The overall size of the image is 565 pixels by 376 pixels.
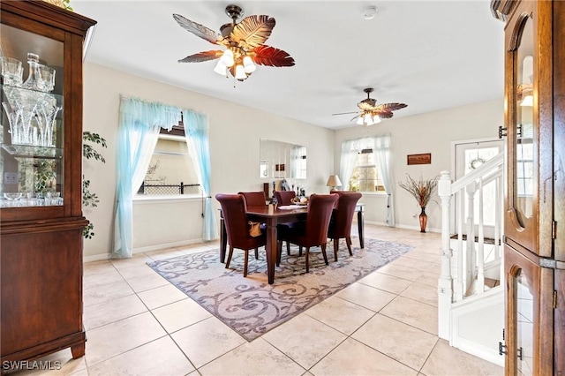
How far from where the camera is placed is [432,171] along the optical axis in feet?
18.2

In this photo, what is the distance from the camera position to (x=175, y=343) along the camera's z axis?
1.66 metres

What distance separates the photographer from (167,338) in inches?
67.6

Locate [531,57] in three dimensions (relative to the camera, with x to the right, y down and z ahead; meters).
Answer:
(0.78, -0.41, 0.77)

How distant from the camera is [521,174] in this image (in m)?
0.87

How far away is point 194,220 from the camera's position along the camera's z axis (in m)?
4.44

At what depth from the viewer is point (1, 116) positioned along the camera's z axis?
144 centimetres

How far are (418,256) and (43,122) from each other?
4375 millimetres

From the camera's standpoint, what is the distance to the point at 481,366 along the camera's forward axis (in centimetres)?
146

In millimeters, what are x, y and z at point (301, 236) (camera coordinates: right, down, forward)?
(233, 601, 3002)

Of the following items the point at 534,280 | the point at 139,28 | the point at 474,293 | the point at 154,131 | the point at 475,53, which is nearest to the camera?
the point at 534,280

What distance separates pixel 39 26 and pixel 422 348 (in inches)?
119

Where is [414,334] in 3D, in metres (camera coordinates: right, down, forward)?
(0.95, 1.06, 1.76)

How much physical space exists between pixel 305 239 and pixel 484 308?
173 cm

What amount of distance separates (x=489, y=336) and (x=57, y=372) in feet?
8.49

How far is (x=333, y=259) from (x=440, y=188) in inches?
80.6

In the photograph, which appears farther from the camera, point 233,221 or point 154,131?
point 154,131

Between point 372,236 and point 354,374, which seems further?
point 372,236

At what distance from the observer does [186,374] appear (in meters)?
1.38

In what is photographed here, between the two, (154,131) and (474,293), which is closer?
(474,293)

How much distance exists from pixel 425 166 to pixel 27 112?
639cm

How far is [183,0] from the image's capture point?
7.16ft

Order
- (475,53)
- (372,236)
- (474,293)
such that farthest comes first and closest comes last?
(372,236) > (475,53) > (474,293)
